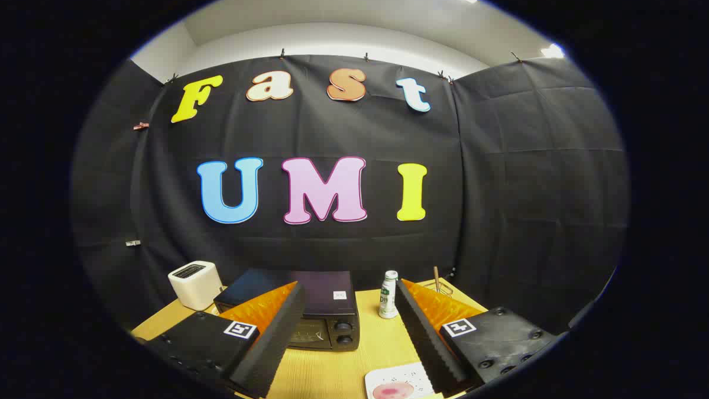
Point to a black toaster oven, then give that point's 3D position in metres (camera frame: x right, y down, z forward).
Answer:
(324,312), at (-0.059, 0.254, 0.315)

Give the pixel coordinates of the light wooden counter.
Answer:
(330, 372)

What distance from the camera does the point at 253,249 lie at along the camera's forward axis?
0.763m

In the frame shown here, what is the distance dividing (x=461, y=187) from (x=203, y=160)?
141.7cm

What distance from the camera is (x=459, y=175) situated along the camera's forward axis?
1.022 m

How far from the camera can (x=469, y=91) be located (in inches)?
37.84

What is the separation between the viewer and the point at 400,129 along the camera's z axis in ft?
3.163

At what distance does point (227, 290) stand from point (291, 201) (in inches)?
20.51

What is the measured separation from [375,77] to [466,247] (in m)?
1.302

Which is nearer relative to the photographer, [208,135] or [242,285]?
[242,285]

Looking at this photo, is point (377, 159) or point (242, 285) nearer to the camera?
point (242, 285)

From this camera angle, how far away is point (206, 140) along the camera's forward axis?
2.399 feet

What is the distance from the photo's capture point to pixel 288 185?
81.8 centimetres

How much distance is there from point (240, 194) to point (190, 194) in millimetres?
303

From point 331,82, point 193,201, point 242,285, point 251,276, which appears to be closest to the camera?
point 242,285

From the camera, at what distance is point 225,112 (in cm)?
75.7

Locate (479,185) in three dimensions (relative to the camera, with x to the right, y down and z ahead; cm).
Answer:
(71.5, -9.6, 94.0)

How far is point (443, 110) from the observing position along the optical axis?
3.456 feet

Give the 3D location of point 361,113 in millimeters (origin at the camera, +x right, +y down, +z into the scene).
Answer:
(38, -515, 924)
